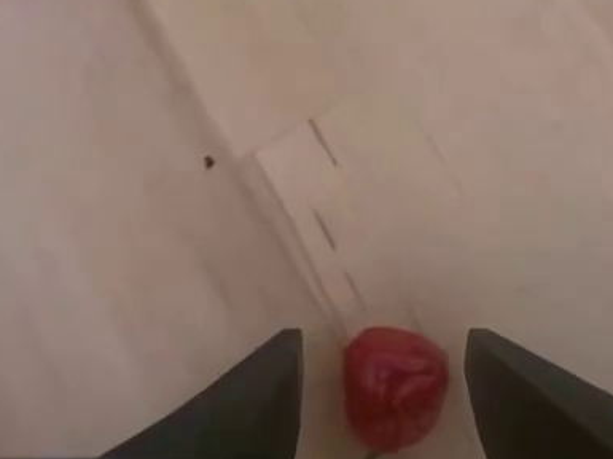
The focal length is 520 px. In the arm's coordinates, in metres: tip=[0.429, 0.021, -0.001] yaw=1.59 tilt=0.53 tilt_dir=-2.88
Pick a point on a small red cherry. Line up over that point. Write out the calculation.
Small red cherry: pixel (395, 384)
Going straight down, the gripper lands at: (392, 343)
Error right in the picture ≈ 0.001 m
Error up in the picture ≈ -0.008 m
Picture right, in the arm's axes = (cos(yaw), sin(yaw)) = (cos(1.59), sin(1.59)) = (-0.019, 1.000)
Picture up, in the arm's axes = (-sin(yaw), cos(yaw)) = (-1.000, -0.019)
Move = error right × picture right + error up × picture up = 0.001 × (-0.019, 1.000) + (-0.008) × (-1.000, -0.019) = (0.008, 0.001) m
New position = tip + move = (0.429, 0.021) + (0.008, 0.001) = (0.437, 0.022) m
Length of the move = √(0.008² + 0.001²) = 0.008 m
Lined up before the move (within 0.02 m)? 0.008 < 0.02, so yes
